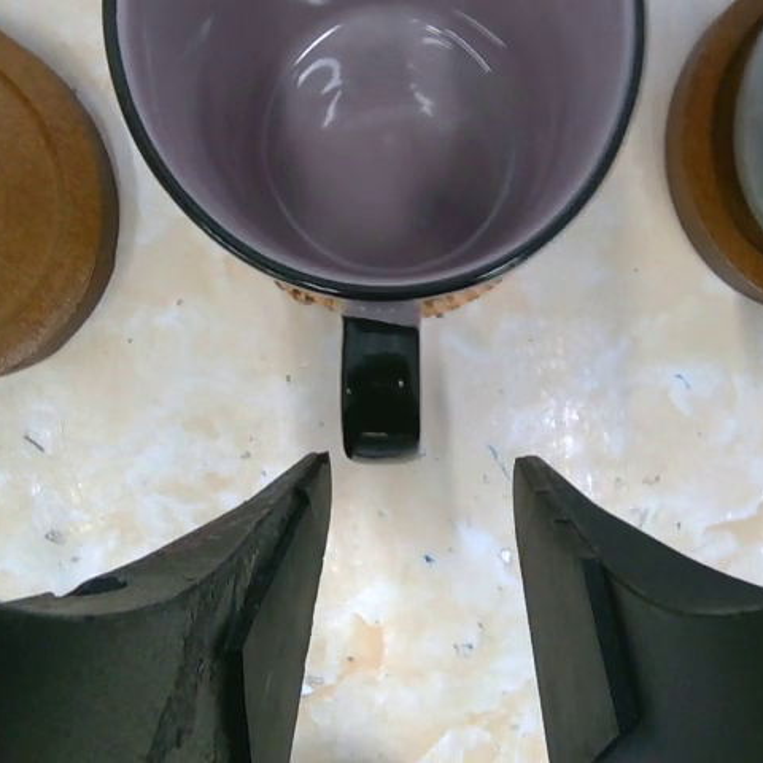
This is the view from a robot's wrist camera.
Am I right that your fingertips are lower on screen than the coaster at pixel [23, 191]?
Yes.

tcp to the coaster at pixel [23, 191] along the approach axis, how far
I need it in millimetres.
79 mm or so.

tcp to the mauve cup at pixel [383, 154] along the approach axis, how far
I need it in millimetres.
94 mm or so.

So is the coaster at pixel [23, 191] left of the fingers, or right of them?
From what I can see, left.

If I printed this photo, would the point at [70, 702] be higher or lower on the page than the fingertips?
In the photo, the point at [70, 702] appears lower than the fingertips.

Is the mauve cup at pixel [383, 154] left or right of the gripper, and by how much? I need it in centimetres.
1.3 cm to the left or so.

